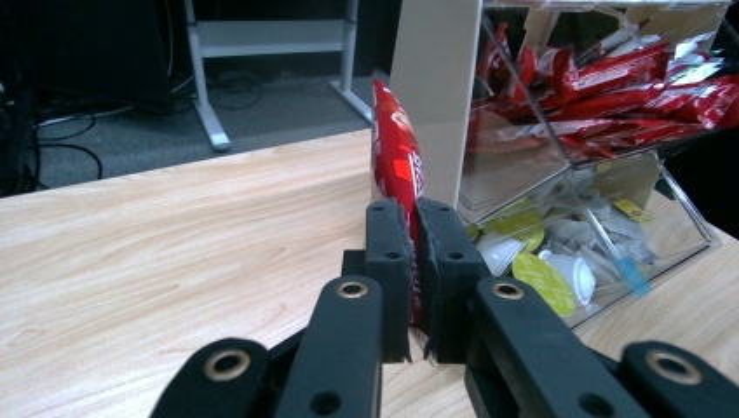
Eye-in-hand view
### Seen from the camera, which is farther off, point (657, 190) or point (502, 185)?
point (657, 190)

### Tell me the distance from the camera to point (201, 89). In meters, please. A rough figure will do.
1.68

### what depth is point (705, 319) at
In meters, please. A rough figure will do.
0.38

### Which one is more in the foreground, point (574, 323) or point (443, 63)?
point (443, 63)

### Between point (443, 63) and point (511, 251), what's the distance? In meters, please. A rough figure will do.
0.15

